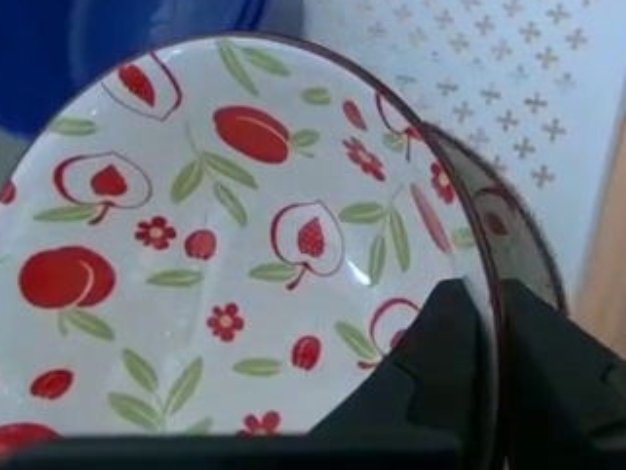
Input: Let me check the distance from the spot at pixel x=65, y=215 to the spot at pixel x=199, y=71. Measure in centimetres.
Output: 5.0 centimetres
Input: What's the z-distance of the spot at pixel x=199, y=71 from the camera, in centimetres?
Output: 13.6 centimetres
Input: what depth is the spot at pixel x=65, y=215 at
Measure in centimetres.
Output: 15.8 centimetres
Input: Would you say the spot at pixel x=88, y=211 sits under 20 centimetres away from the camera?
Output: yes
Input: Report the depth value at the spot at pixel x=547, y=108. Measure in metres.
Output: 0.195 metres
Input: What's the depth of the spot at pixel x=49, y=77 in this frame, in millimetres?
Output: 254 millimetres
